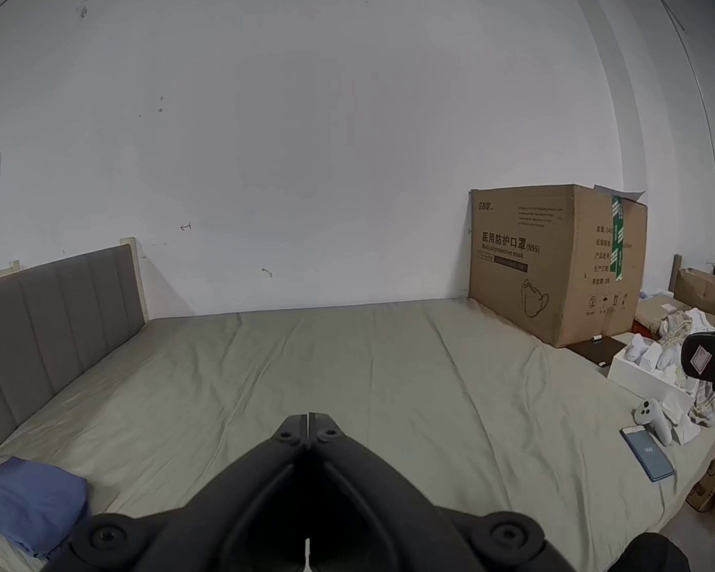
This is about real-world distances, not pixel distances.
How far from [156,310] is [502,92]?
1.98 metres

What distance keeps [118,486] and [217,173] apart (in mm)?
1118

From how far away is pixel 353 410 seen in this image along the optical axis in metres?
0.56

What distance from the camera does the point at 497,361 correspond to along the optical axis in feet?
2.44

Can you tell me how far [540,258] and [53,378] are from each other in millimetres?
1523

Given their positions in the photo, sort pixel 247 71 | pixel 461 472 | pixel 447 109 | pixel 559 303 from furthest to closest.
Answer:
pixel 447 109 > pixel 247 71 > pixel 559 303 > pixel 461 472

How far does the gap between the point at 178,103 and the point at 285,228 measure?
74.3 centimetres

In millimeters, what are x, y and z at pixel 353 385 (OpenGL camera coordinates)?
(-4, -229, -652)

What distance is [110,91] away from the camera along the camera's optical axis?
817mm

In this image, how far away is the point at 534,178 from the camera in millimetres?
1321

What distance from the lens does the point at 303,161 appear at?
111.2 cm

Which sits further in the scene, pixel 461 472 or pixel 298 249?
pixel 298 249

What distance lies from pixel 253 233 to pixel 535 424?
1130 mm

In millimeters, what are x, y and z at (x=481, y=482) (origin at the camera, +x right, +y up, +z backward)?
(206, -296, -368)

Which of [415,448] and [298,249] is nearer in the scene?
[415,448]

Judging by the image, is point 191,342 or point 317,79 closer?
point 191,342

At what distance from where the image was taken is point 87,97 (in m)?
0.78

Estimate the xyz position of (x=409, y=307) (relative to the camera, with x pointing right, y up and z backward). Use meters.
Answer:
(0.218, -0.087, -1.215)

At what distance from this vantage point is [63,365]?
0.51m

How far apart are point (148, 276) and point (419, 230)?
1218 mm

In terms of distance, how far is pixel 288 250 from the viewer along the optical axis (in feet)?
3.87

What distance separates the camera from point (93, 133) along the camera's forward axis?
33.24 inches

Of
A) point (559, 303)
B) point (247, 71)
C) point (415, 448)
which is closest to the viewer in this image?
point (415, 448)
